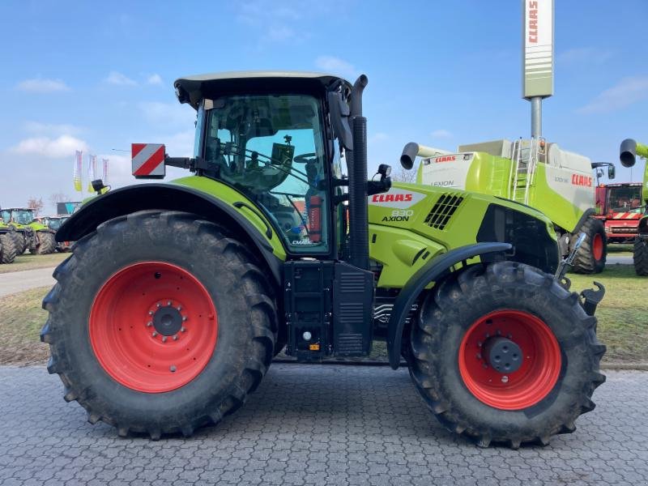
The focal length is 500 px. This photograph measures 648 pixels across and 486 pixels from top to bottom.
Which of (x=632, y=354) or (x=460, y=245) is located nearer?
(x=460, y=245)

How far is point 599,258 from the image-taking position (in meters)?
12.4

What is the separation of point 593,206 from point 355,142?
10622mm

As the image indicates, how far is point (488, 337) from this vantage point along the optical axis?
3.33m

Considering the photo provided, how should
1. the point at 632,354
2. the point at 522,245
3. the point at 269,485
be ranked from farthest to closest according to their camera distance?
the point at 632,354 → the point at 522,245 → the point at 269,485

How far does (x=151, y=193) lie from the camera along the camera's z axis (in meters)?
3.36

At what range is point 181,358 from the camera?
3387 millimetres

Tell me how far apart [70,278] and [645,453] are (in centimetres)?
371

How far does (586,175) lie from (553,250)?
29.3 feet

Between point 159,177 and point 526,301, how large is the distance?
8.35 feet

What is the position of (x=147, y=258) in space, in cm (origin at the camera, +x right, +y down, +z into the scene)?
(-114, 10, 323)

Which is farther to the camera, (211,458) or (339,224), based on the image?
(339,224)

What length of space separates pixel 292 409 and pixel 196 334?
37.7 inches

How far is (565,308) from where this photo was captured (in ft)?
10.2

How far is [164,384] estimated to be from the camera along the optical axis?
128 inches

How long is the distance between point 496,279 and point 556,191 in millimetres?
8635

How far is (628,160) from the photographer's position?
9.45 metres

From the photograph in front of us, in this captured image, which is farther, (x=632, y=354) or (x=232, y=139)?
(x=632, y=354)

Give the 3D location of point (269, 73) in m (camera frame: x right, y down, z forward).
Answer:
(-0.37, -1.14, 3.39)

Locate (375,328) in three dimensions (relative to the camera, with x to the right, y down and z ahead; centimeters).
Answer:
(39, 64, 379)

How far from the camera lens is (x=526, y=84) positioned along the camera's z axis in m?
19.0

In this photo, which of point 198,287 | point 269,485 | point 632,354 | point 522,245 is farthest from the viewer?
point 632,354

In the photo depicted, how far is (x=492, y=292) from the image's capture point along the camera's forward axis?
10.3 feet
